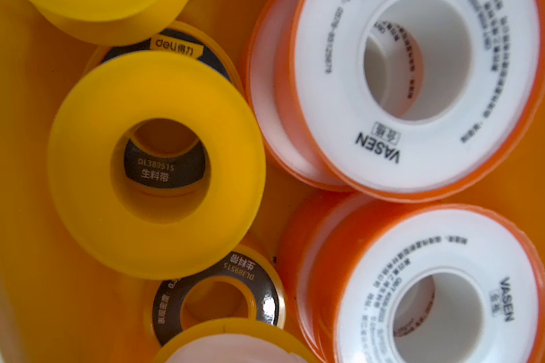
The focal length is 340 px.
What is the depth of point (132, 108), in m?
0.086
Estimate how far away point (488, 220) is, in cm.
9.8
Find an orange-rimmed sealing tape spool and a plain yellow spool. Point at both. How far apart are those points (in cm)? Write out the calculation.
Orange-rimmed sealing tape spool: pixel (423, 299), depth ≈ 11.6 cm
Plain yellow spool: pixel (155, 237), depth ≈ 9.3 cm
Gap in the image plane ≈ 8.9 cm
Depth gap = 11.6 − 9.3 = 2.3 cm
Total distance = √(gap in the image plane² + depth gap²) = √(8.9² + 2.3²) = 9.2 cm
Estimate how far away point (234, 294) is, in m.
0.132
